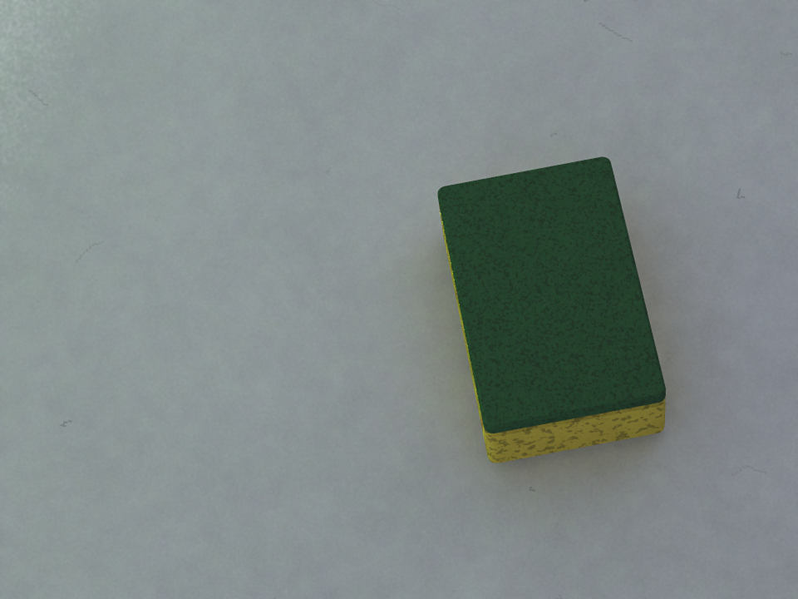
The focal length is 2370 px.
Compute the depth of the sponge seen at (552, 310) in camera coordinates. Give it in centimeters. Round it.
Approximately 85cm.
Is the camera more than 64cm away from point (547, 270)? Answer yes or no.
Yes.
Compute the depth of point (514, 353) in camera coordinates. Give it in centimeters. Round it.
Approximately 84cm.
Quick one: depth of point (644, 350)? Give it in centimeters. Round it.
Approximately 83cm.
